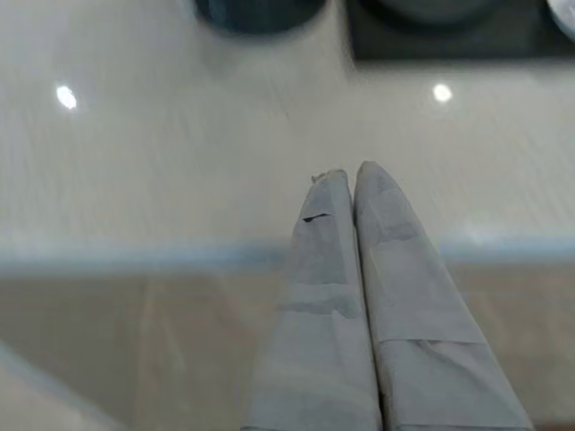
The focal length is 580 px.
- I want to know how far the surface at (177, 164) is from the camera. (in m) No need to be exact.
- 0.47 m
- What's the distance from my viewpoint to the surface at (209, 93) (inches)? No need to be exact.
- 20 in
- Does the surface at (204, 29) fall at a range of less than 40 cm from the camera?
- No
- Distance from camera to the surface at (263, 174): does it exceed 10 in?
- Yes
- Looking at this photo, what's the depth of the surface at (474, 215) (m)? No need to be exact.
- 0.46 m
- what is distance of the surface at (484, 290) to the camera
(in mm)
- 1267 mm
